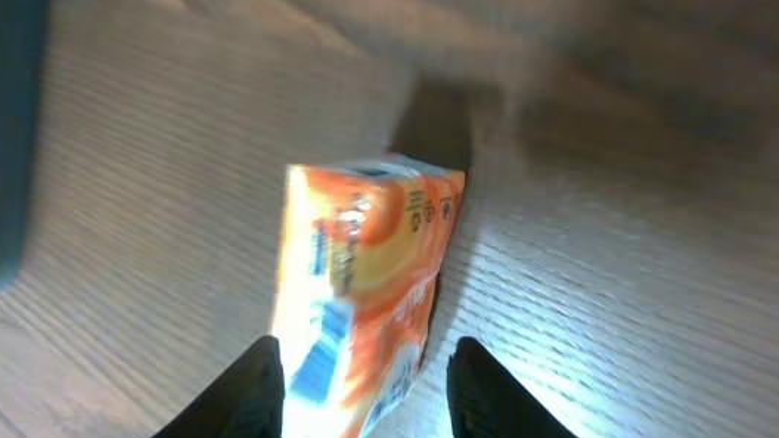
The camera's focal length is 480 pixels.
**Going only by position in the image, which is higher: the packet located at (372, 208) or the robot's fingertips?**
The packet located at (372, 208) is higher in the image.

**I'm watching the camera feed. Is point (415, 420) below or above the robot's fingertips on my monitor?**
Point (415, 420) appears below the robot's fingertips in the image.

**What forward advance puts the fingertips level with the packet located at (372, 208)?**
0.7 in in the pointing direction.

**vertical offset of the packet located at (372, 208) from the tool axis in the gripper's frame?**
The gripper should go 1.0 in up.

